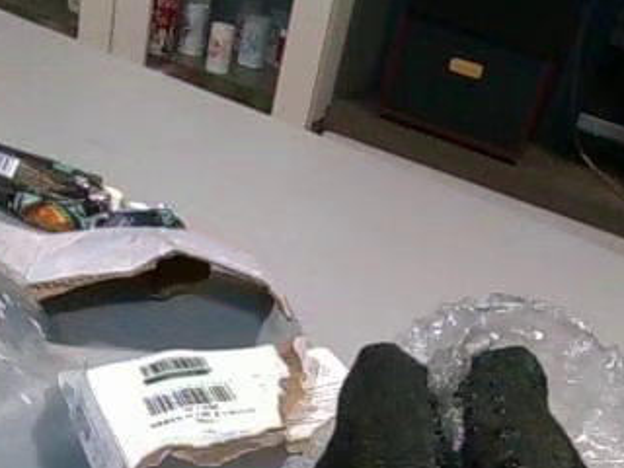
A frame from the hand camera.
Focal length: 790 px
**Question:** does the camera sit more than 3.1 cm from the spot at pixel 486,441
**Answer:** yes

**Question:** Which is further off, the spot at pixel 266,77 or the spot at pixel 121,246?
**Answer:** spot at pixel 266,77

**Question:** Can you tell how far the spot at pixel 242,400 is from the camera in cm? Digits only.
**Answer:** 27

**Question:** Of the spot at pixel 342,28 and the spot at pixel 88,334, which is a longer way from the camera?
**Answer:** spot at pixel 342,28

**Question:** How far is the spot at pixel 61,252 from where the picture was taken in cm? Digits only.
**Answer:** 38

